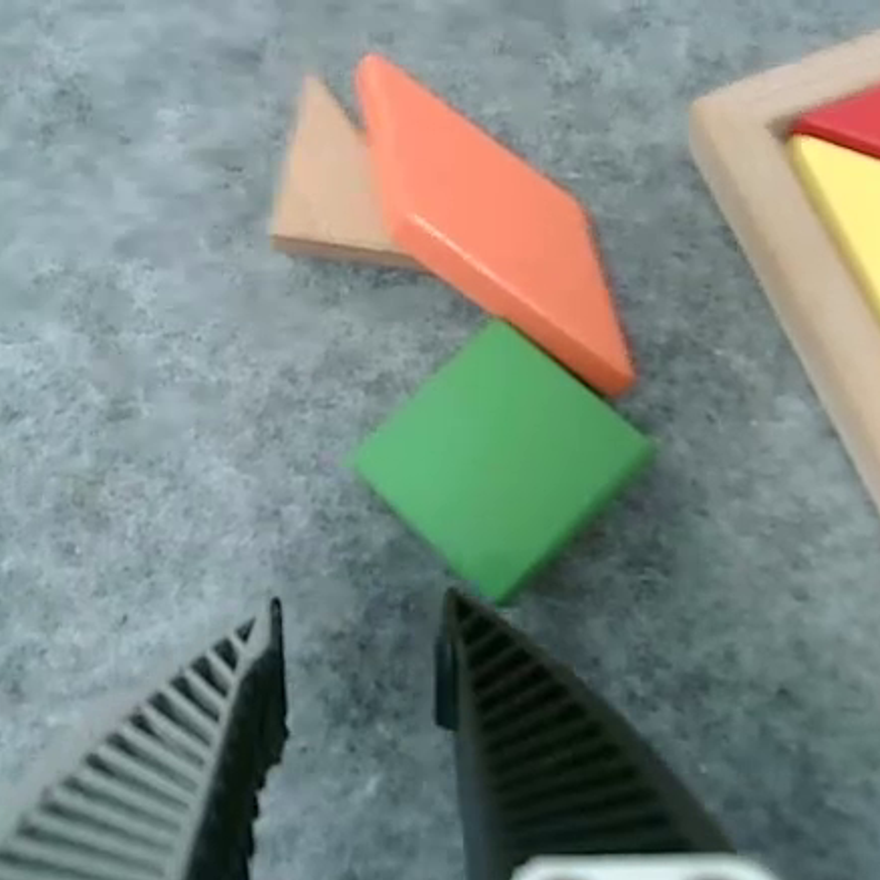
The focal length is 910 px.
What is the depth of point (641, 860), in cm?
7.9
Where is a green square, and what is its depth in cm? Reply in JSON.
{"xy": [500, 458], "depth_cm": 13.9}
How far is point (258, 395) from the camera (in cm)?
15.9
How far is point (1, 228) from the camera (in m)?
0.171
